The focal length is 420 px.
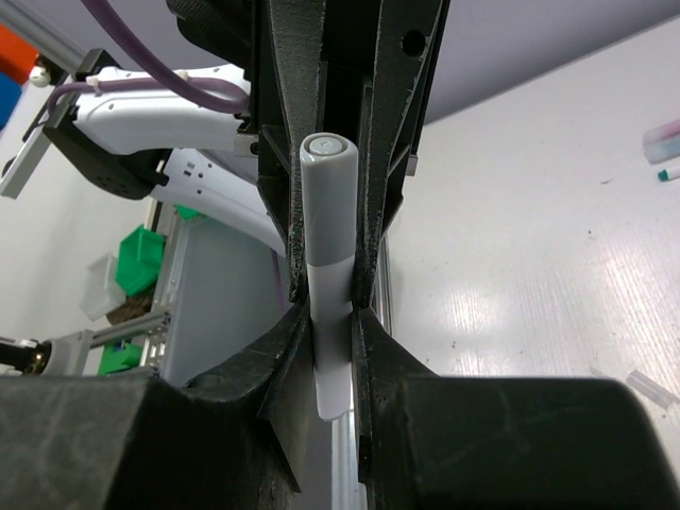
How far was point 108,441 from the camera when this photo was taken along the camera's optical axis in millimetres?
32

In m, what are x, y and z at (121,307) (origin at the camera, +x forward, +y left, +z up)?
(1.209, 0.660, -0.160)

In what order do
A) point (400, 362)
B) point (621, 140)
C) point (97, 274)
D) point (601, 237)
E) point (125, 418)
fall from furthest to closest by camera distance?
point (97, 274) → point (621, 140) → point (601, 237) → point (400, 362) → point (125, 418)

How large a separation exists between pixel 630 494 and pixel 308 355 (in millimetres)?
91

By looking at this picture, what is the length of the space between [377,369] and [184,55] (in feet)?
2.286

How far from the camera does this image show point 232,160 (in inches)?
33.17

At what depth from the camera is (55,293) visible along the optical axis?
5.568 ft

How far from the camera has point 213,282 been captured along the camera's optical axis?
868 millimetres

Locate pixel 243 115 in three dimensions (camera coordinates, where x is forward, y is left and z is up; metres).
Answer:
(0.291, 0.073, 0.096)

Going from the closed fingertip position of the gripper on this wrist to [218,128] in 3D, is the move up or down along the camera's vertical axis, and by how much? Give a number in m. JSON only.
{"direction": "up", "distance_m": 0.113}

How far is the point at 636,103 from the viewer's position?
547 mm

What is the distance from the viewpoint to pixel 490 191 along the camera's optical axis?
0.610m

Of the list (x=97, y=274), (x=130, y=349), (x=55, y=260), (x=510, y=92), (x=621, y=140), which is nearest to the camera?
(x=621, y=140)

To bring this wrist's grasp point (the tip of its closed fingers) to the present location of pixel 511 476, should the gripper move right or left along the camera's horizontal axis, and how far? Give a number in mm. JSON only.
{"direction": "right", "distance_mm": 17}

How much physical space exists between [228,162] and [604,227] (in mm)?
669

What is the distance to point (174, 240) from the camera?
40.10 inches

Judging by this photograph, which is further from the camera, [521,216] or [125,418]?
[521,216]

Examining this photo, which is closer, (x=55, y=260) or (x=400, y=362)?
(x=400, y=362)

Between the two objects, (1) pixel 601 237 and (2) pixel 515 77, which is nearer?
(1) pixel 601 237

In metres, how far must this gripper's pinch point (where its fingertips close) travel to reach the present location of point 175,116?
0.247

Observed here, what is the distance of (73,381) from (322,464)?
60.1 cm

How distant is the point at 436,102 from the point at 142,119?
546mm

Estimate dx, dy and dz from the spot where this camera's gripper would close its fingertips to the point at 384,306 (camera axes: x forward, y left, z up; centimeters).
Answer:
(46.6, -5.9, -6.1)

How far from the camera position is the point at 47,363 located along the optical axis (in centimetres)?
91.8

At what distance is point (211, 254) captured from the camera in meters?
0.912

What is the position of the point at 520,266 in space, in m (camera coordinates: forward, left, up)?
(0.540, -0.224, -0.017)

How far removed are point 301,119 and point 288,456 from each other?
0.090 metres
